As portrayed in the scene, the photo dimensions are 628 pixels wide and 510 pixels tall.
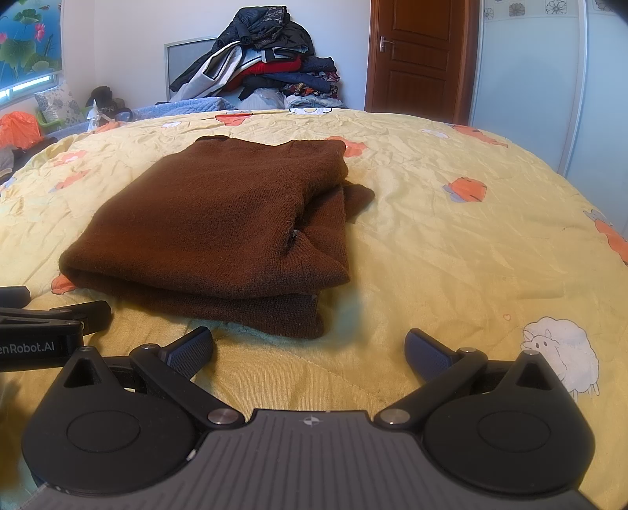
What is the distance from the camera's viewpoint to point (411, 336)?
0.434 feet

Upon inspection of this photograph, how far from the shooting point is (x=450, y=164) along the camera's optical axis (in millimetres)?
371

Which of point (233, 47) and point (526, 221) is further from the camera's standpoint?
point (233, 47)

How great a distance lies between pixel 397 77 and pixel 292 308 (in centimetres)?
253.4

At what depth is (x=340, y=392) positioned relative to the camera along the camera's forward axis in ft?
0.405

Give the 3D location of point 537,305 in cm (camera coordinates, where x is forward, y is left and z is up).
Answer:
(16.2, -16.2, -3.0)

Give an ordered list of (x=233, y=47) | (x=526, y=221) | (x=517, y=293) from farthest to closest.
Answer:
1. (x=233, y=47)
2. (x=526, y=221)
3. (x=517, y=293)

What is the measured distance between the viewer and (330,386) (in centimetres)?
12.6

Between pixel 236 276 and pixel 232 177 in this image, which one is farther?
pixel 232 177

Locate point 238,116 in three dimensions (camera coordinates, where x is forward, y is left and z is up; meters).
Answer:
(0.605, 0.169, 0.341)

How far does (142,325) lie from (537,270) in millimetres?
291

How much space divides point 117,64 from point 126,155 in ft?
8.939

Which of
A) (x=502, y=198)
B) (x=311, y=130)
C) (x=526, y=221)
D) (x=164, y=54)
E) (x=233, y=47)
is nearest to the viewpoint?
(x=526, y=221)

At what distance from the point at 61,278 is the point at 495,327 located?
321mm

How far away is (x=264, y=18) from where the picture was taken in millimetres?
1519

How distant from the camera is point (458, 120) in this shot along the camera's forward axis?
1.252 meters

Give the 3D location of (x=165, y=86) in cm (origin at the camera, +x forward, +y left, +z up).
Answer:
(205.4, 131.6, 160.6)

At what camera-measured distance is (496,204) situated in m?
0.278

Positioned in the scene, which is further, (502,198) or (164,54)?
(164,54)

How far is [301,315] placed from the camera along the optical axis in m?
0.140

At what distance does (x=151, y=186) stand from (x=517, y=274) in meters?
0.303

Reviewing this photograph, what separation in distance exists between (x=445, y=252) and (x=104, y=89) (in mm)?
3200

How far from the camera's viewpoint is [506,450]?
39mm
